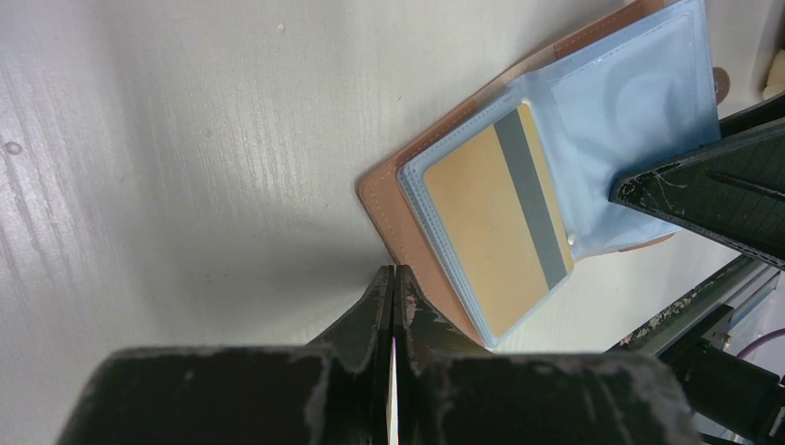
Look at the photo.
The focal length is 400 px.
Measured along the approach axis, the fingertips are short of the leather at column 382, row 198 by 16 mm.
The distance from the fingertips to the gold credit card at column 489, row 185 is 50 mm.
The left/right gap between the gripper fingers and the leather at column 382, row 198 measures 4 mm left.
